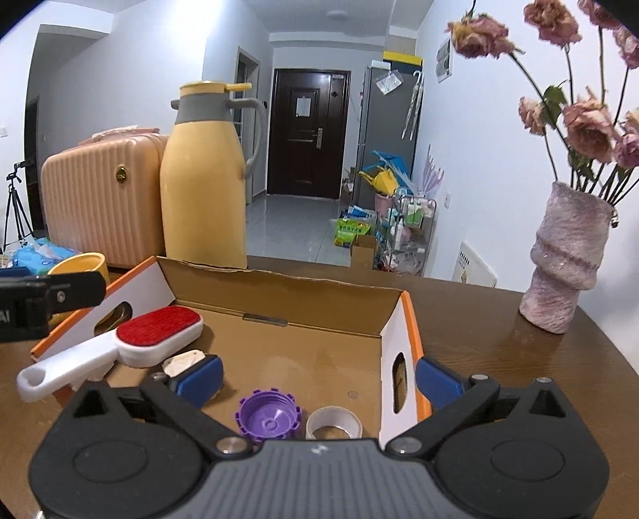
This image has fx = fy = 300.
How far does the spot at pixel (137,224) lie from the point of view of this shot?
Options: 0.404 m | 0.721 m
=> 0.404 m
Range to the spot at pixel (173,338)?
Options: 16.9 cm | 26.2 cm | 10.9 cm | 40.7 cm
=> 26.2 cm
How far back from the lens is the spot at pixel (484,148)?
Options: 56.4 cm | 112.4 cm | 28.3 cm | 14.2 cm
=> 112.4 cm
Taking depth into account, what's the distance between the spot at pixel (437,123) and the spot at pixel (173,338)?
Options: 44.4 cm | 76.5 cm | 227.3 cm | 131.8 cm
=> 227.3 cm
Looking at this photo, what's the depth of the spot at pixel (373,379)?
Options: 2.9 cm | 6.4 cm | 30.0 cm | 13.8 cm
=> 30.0 cm
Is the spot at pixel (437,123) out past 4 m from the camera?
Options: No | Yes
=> No
